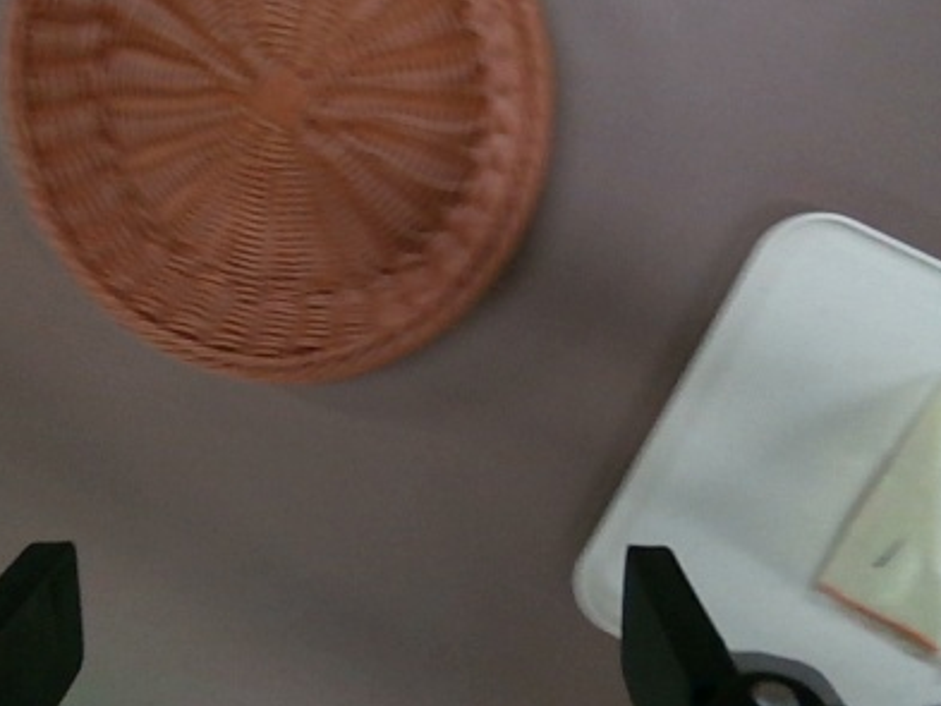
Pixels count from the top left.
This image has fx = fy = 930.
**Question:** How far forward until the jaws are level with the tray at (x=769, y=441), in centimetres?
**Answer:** 31.8 centimetres.

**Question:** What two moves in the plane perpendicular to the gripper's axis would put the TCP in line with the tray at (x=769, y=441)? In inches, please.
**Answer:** 7.7 inches to the right and 3.9 inches down.

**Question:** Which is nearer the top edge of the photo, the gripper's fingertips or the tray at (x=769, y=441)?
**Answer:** The tray at (x=769, y=441).

